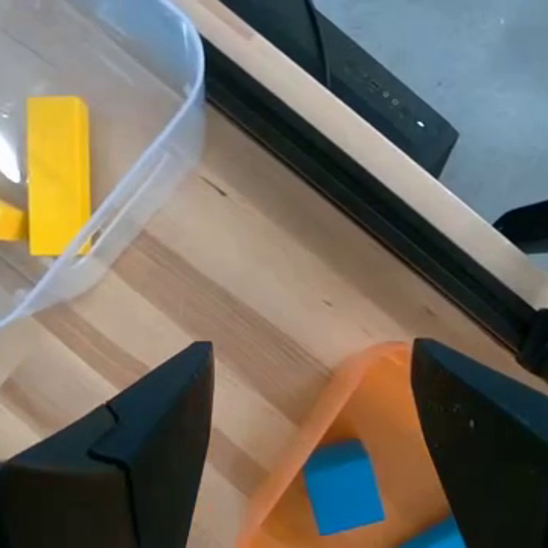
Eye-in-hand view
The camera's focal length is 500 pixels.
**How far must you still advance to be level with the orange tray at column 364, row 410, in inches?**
approx. 4.5 in

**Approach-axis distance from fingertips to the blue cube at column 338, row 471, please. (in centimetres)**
approx. 8.0 cm

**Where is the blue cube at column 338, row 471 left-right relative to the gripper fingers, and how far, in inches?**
right: 0.7 in

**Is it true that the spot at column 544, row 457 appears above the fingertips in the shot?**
no

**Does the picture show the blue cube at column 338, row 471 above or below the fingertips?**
below

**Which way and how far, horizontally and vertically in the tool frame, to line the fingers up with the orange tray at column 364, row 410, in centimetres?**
right: 3.6 cm / down: 9.7 cm

